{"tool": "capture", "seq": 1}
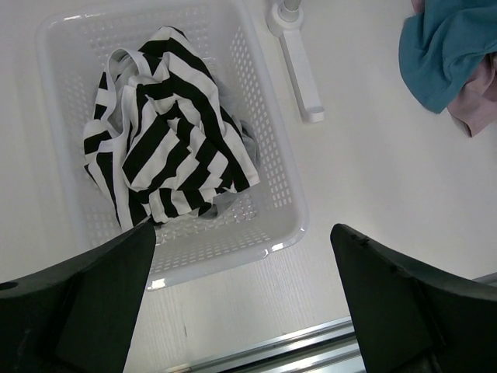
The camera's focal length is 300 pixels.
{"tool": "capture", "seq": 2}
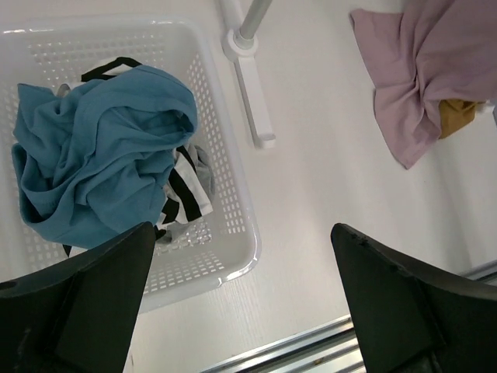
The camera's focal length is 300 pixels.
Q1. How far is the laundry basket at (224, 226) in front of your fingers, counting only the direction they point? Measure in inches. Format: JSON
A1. {"estimate_in": 6.1}

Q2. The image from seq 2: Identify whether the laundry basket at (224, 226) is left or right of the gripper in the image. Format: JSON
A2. {"estimate": "left"}

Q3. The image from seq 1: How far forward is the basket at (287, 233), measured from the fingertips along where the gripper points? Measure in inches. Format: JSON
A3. {"estimate_in": 4.4}

